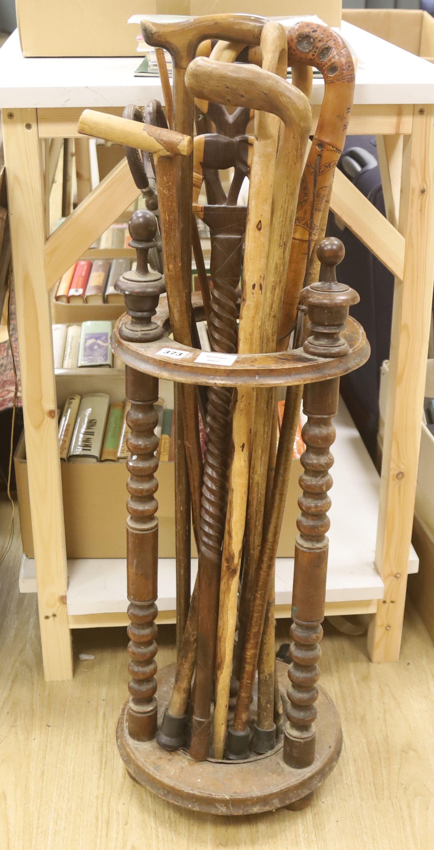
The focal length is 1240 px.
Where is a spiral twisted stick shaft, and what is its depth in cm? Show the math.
Pixel: (215, 461)
Edge pixels: (198, 759), (228, 211)
Apparent size = √((228 − 198)² + (759 − 211)²) = 549 px
Actual size ≈ 68.3 cm
Distance from the camera = focal length × actual size / apparent size = 1240 × 68.3 / 549 = 154.3 cm
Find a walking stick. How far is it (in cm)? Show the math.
Pixel: (253, 300)
Edge pixels: (217, 754), (273, 24)
Apparent size = √((273 − 217)² + (754 − 24)²) = 732 px
Actual size ≈ 82.9 cm
Distance from the camera = focal length × actual size / apparent size = 1240 × 82.9 / 732 = 140.4 cm
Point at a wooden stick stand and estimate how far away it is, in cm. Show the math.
Pixel: (150, 686)
Edge pixels: (150, 214), (231, 813)
Apparent size = √((231 − 150)² + (813 − 214)²) = 604 px
Actual size ≈ 77.6 cm
Distance from the camera = focal length × actual size / apparent size = 1240 × 77.6 / 604 = 159.3 cm
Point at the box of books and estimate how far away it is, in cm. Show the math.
Pixel: (109, 471)
Edge pixels: (17, 448), (297, 512)
Apparent size = √((297 − 17)² + (512 − 448)²) = 287 px
Actual size ≈ 45.5 cm
Distance from the camera = focal length × actual size / apparent size = 1240 × 45.5 / 287 = 196.6 cm
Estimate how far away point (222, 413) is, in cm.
153.6
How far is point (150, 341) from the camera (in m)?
1.477
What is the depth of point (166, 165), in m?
1.379
